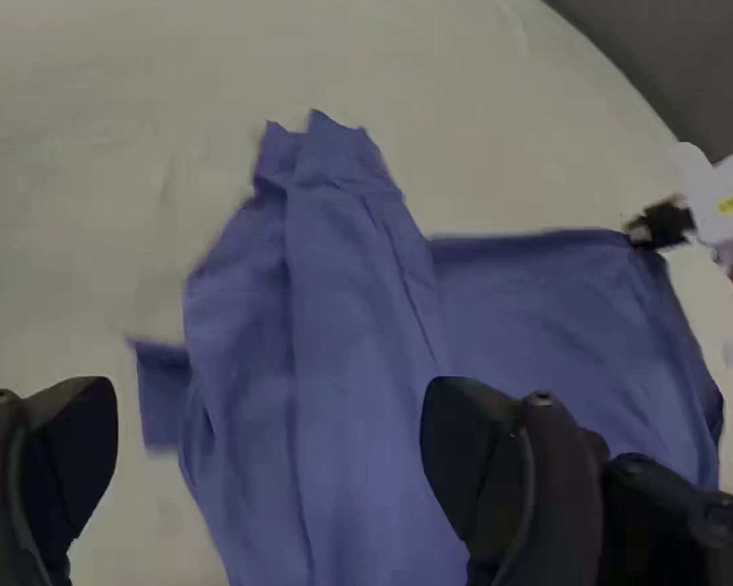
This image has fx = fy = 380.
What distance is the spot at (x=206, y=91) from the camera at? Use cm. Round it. It's roughly 31 cm from the lens.
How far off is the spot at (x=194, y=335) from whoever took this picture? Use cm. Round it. Depth: 21 cm.
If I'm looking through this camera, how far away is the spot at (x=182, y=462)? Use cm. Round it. Looks like 19 cm.
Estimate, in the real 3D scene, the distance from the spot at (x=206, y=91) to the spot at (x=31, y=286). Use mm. About 247 mm, straight-line.
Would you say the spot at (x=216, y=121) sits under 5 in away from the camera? No
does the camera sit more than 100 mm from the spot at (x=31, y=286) Yes
